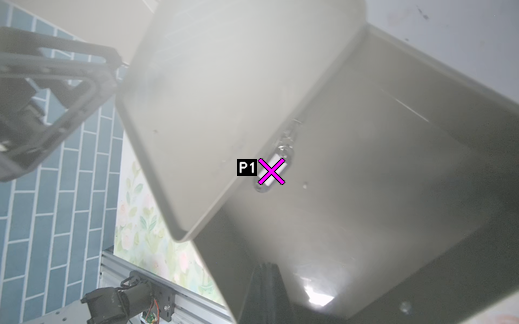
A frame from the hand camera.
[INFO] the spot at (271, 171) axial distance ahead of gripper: 95 millimetres
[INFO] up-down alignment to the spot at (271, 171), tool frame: up: 6 millimetres
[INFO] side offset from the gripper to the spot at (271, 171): right: 8 millimetres
